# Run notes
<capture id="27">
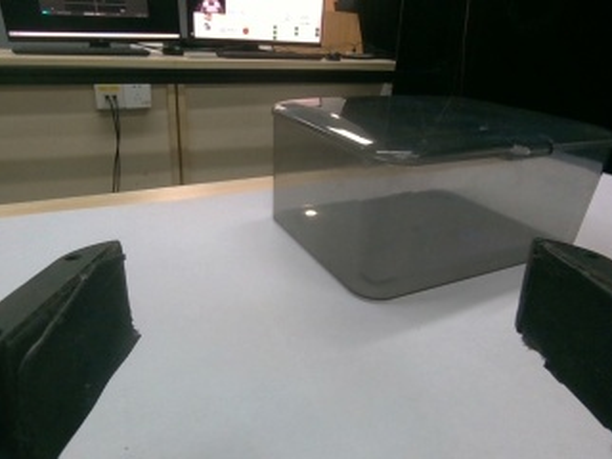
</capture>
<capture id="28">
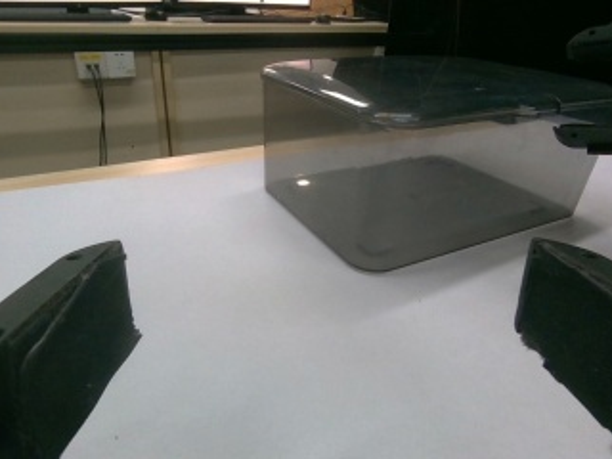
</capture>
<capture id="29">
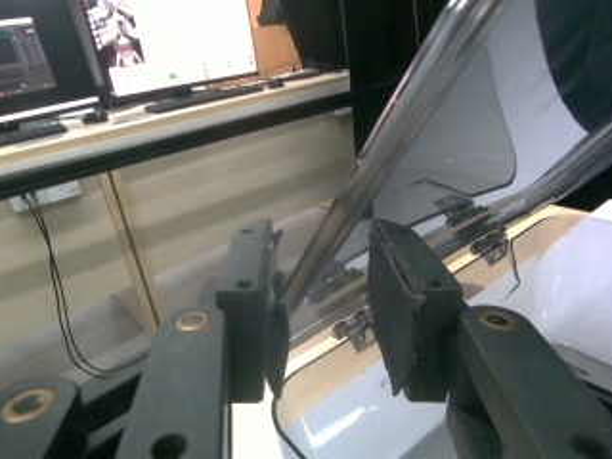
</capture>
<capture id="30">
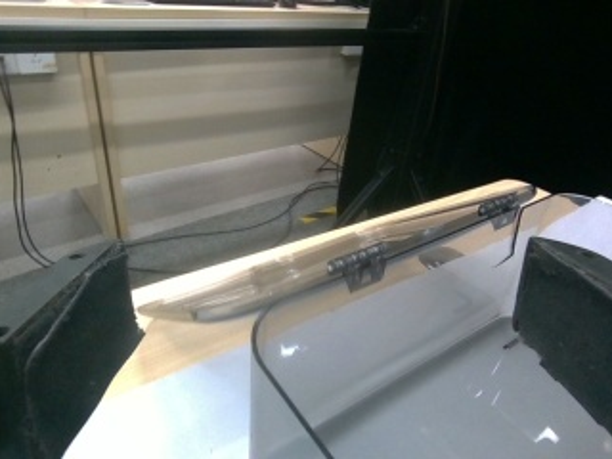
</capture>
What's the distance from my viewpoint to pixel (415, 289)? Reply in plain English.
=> 0.215 m, roughly.
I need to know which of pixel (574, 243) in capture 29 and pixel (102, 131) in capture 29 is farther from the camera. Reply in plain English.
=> It's pixel (102, 131) in capture 29.
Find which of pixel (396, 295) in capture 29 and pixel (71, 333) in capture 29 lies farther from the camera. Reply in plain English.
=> It would be pixel (71, 333) in capture 29.
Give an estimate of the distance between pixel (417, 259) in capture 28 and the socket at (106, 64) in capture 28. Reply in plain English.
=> Just about 1.282 m.
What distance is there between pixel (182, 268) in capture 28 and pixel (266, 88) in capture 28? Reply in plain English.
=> roughly 0.154 m
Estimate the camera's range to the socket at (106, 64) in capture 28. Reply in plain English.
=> I'd estimate 1.227 m.
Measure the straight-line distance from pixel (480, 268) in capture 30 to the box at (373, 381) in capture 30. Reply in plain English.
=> 0.091 m
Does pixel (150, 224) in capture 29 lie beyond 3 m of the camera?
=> no
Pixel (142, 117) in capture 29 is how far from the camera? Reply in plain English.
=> That's 1.272 m.
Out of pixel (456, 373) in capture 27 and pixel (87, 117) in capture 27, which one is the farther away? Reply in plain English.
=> It's pixel (87, 117) in capture 27.
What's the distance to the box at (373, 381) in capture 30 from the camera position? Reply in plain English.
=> Around 0.239 m.
